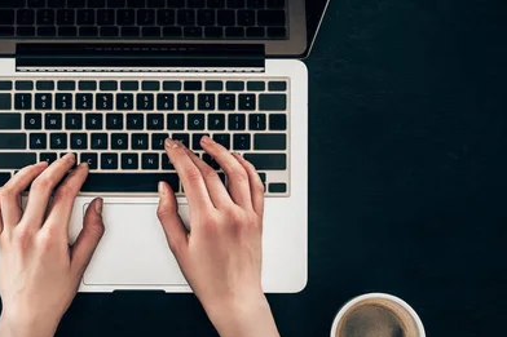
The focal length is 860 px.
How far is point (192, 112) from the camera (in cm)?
78.9
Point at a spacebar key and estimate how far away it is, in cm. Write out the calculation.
Pixel: (128, 182)
Edge pixels: (82, 186), (177, 181)
Span in the image = √((177 − 82)² + (186 − 181)²) = 95 px
True span ≈ 8.8 cm
Depth = focal length × true span ÷ span in the image = 860 × 8.8 ÷ 95 = 79.7 cm
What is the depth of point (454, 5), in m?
0.807
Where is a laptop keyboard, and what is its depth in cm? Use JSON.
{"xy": [139, 127], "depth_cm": 78.9}
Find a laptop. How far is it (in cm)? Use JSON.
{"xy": [141, 98], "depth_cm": 78.9}
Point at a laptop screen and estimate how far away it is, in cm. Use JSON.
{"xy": [133, 9], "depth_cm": 76.6}
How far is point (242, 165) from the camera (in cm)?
77.8
